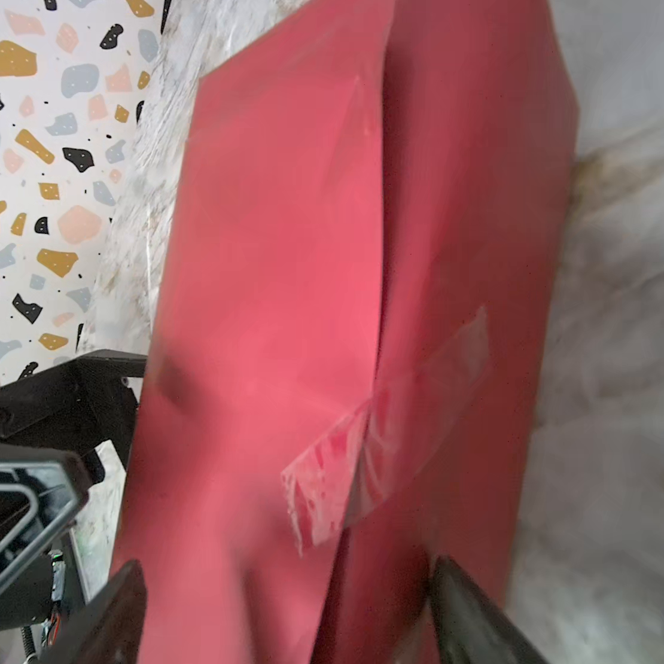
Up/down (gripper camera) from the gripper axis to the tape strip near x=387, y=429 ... up
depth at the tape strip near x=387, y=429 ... 0.079 meters
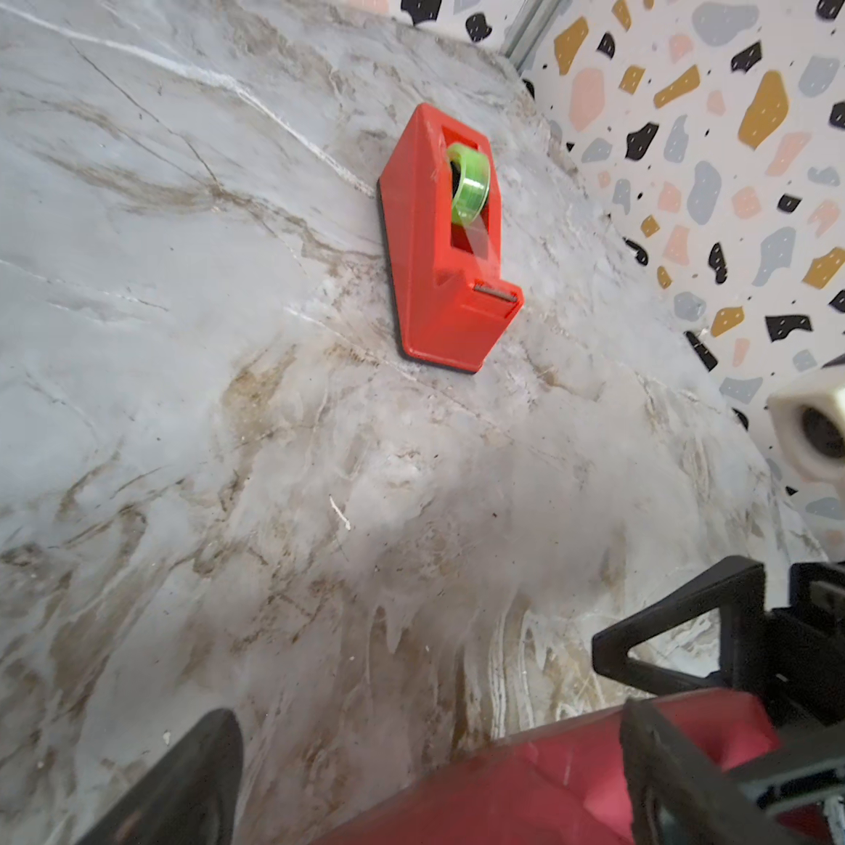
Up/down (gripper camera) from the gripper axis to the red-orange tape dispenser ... up
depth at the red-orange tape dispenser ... 0.294 meters
